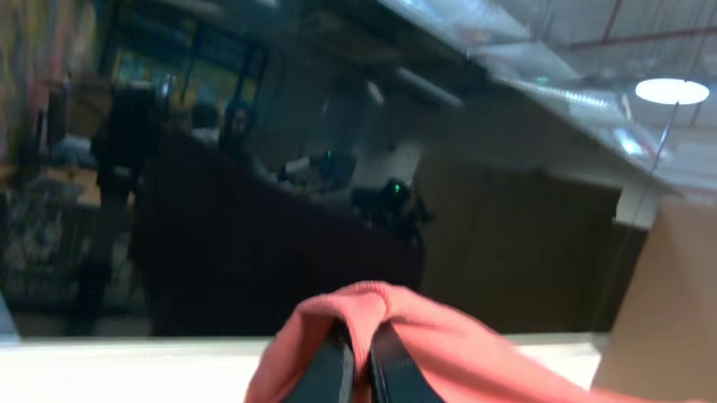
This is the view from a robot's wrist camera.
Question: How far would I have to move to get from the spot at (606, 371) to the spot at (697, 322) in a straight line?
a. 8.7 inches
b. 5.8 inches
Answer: a. 8.7 inches

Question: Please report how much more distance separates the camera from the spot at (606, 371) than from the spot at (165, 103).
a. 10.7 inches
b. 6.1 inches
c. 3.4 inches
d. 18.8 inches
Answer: d. 18.8 inches

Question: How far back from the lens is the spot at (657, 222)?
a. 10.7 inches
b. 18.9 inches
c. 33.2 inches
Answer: c. 33.2 inches

